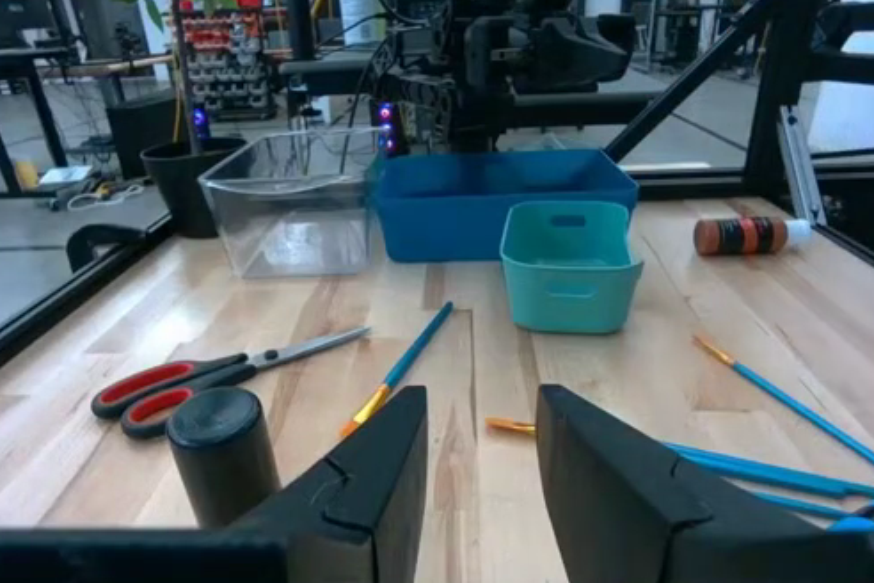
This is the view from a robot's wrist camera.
fingertips to the scissors: 13.3 inches
